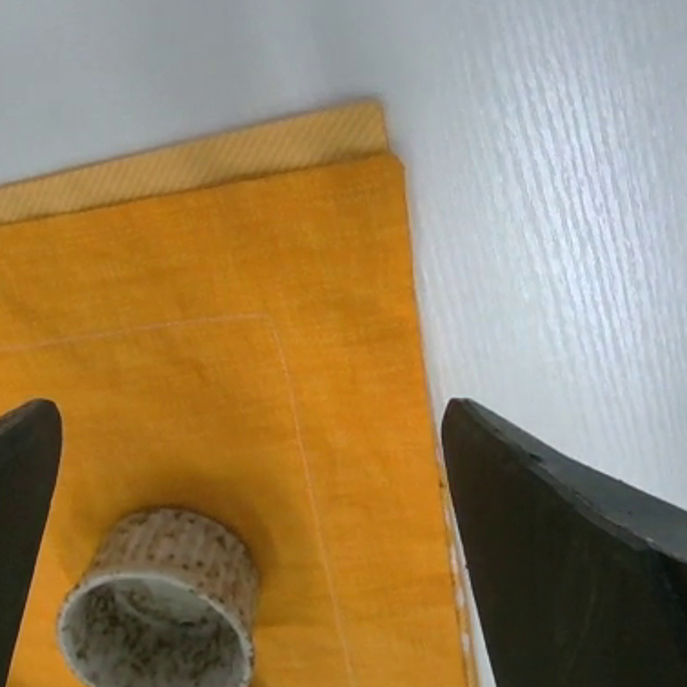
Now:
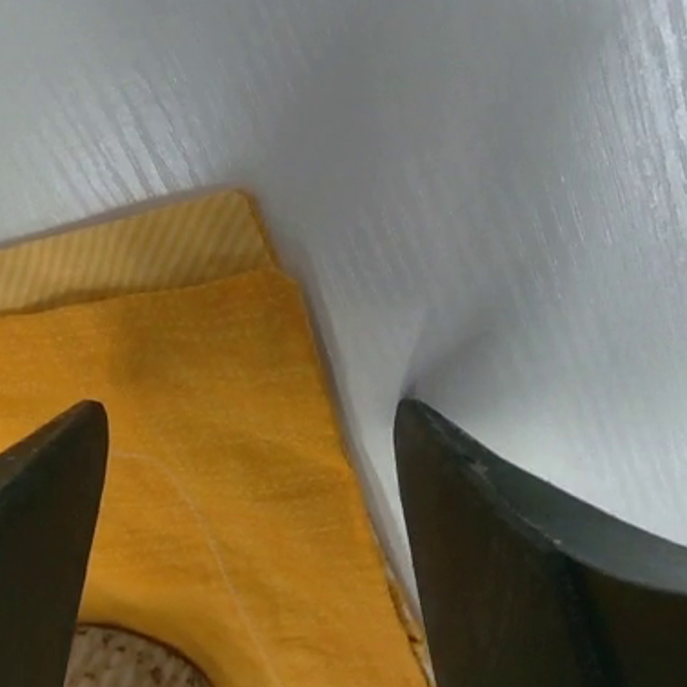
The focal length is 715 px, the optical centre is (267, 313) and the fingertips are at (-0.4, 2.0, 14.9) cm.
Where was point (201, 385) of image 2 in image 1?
[320, 246]
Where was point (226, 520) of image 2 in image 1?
[310, 376]
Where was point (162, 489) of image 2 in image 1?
[264, 350]
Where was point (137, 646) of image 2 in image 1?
[203, 520]
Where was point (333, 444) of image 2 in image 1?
[409, 294]
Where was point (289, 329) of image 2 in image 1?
[395, 198]
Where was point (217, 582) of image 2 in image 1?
[290, 440]
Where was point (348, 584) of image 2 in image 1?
[401, 422]
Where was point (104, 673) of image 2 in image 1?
[180, 534]
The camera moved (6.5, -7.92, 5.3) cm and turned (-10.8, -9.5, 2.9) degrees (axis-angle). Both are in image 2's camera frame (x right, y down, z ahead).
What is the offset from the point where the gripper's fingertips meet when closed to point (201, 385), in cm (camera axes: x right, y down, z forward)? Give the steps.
In image 1: (320, 246)
Lens distortion: small
Without the rotation = (320, 246) rotated by (10.8, 9.5, -2.9) degrees = (439, 96)
Parallax in y = 96 - 385 = -289 px
Pixels from centre = 96 - 313 = -217 px
Depth = (focal length · move down - pixels from centre · move ahead) / parallax = (715 · (-7.92) - (-217) · 5.3) / (-289) = (-5662.8 - (-1150.1)) / (-289) = -4512.7 / (-289) = 15.6 cm
Right of the camera = (x - centre x) · depth / focal length = (201 - 267) · 15.6 / 715 = -1.4 cm
Down from the camera = (y - centre y) · depth / focal length = (385 - 313) · 15.6 / 715 = 1.6 cm
Offset = (right, down, depth) - fingertips = (-1.4, 1.6, 15.6) - (-0.4, 2.0, 14.9) = (-1.0, -0.4, 0.7) cm
Between the fingers? maybe
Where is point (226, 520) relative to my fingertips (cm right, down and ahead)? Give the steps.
In image 1: (310, 376)
Lens distortion: small
Without the rotation = (310, 376) rotated by (10.8, 9.5, -2.9) degrees = (432, 235)
Parallax in y = 235 - 520 = -285 px
Pixels from centre = 235 - 313 = -78 px
Depth = (focal length · move down - pixels from centre · move ahead) / parallax = (715 · (-7.92) - (-78) · 5.3) / (-285) = (-5662.8 - (-413.4)) / (-285) = -5249.4 / (-285) = 18.4 cm
Right of the camera = (x - centre x) · depth / focal length = (226 - 267) · 18.4 / 715 = -1.1 cm
Down from the camera = (y - centre y) · depth / focal length = (520 - 313) · 18.4 / 715 = 5.3 cm
Offset = (right, down, depth) - fingertips = (-1.1, 5.3, 18.4) - (-0.4, 2.0, 14.9) = (-0.7, 3.3, 3.5) cm
Between the fingers? no
